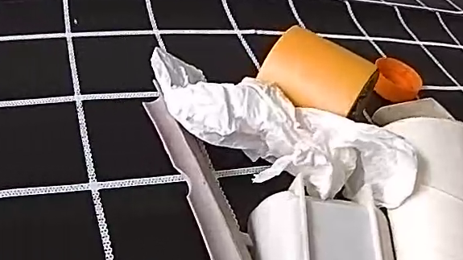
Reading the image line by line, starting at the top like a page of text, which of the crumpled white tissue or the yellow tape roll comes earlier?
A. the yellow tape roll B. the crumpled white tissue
A.

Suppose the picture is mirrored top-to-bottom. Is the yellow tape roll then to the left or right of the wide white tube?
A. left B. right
A.

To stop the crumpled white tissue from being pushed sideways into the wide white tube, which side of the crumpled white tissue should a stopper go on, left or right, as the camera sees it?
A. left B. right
B.

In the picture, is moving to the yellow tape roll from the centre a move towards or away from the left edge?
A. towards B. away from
B.

